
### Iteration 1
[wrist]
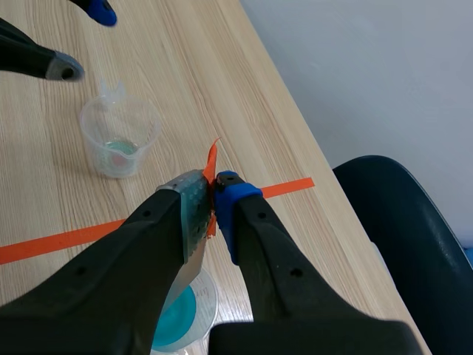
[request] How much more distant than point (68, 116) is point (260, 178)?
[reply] Estimated 8.4 centimetres.
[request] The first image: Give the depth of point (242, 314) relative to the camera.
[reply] I'd estimate 39.2 centimetres.
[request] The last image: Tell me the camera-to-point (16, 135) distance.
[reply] Roughly 38.5 centimetres from the viewpoint.

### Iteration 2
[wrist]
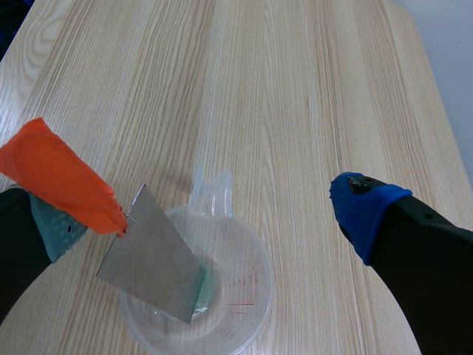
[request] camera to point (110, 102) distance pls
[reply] Roughly 30.2 centimetres from the viewpoint.
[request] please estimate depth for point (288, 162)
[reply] Point (288, 162) sits about 33.4 centimetres away.
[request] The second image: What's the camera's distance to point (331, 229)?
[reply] I'd estimate 31.4 centimetres.
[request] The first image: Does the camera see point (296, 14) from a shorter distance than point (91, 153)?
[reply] no
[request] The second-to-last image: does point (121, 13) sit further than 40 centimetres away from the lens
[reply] yes
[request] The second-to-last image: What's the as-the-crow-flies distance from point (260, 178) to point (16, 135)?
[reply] Estimated: 36.4 centimetres.
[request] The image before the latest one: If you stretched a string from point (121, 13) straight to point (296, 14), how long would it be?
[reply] Straight line: 50.7 centimetres.
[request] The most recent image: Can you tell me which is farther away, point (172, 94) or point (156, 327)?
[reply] I'd go with point (172, 94).
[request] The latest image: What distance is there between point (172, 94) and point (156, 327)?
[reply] I get 23.6 centimetres.
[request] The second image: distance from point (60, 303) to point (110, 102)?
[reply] About 19.4 centimetres.
